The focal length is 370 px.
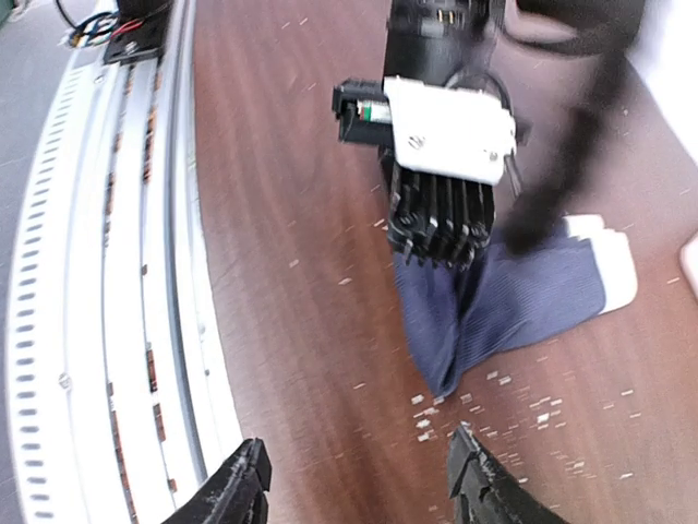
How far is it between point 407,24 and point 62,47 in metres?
0.420

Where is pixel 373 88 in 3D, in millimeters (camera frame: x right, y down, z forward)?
(9, -82, 166)

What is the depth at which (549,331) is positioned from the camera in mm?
220

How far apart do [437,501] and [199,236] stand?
8.71 inches

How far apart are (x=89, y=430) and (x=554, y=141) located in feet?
1.491

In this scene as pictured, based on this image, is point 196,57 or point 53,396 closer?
point 53,396

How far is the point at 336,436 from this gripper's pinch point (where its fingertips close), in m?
0.107

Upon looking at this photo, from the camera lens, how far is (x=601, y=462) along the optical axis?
19.9cm

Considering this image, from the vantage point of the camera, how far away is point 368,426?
194mm

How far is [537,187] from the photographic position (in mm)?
294

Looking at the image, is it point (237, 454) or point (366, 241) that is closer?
point (237, 454)

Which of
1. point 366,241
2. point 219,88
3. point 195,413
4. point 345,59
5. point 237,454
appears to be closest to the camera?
point 237,454

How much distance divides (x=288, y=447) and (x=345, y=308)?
89 mm

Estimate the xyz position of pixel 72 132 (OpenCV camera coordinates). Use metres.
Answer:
(-0.246, -0.111, 0.244)

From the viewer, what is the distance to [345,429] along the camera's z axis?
0.630 ft

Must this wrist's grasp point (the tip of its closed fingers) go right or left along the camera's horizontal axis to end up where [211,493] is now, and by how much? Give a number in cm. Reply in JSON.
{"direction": "left", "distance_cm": 3.2}

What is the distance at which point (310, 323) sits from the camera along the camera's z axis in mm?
215

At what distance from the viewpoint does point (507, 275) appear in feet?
0.755

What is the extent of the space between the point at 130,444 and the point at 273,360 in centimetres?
10.1

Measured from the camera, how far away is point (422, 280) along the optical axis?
214 millimetres

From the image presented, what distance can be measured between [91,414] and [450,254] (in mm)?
214

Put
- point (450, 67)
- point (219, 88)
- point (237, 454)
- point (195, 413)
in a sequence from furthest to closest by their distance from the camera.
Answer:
point (219, 88)
point (195, 413)
point (450, 67)
point (237, 454)

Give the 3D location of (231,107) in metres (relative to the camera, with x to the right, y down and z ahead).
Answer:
(-0.102, -0.127, 0.279)

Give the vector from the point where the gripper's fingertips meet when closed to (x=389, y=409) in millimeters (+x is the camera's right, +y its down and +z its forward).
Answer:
(19, 32, 108)

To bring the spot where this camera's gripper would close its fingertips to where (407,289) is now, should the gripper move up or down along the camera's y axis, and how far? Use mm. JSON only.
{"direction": "up", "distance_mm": 37}

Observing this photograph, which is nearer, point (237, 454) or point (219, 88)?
point (237, 454)

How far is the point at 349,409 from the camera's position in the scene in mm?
197
